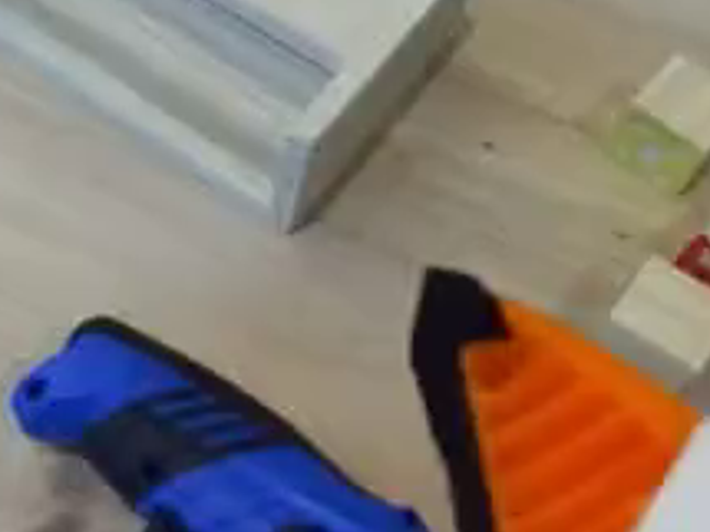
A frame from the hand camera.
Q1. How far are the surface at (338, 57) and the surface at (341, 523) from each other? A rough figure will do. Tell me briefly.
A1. Best guess: 15 centimeters.

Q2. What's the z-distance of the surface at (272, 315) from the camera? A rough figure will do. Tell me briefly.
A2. Close to 40 centimeters.

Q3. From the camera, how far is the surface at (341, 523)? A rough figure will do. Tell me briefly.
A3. Close to 33 centimeters.

